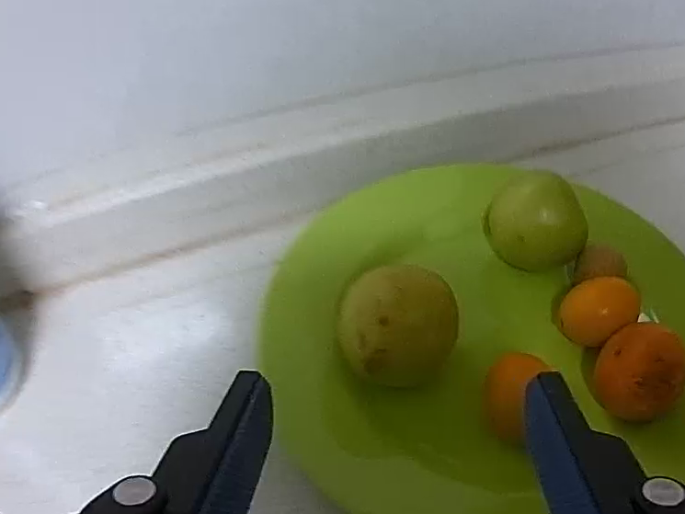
For someone facing the camera, would it be right to tell them the green apple at (536, 221) is on their left compared to the yellow-green pear-like fruit at (398, 325)? yes
To approach the green apple at (536, 221) from the side away from the yellow-green pear-like fruit at (398, 325), do I come in from the left or right, in the camera view? right
